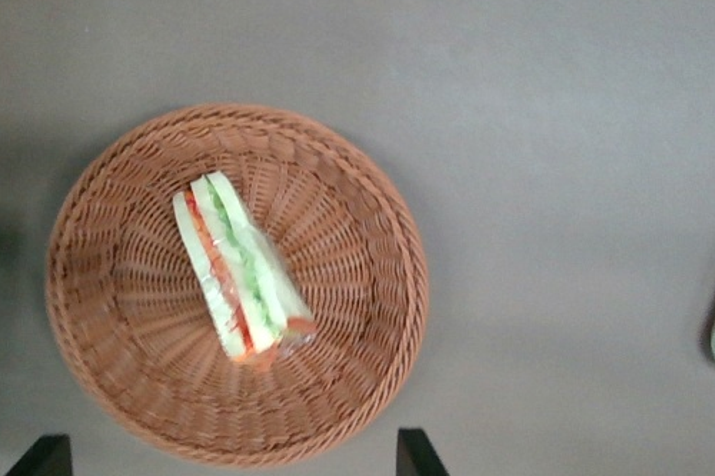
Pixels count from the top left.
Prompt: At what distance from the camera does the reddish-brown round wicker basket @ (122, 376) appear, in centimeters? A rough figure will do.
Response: 47 cm

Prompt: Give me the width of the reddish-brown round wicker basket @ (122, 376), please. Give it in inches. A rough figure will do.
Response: 11 in

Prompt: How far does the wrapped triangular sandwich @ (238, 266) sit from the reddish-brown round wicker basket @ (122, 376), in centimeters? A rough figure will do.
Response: 17 cm

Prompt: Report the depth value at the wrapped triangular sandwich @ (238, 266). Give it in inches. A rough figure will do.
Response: 15 in

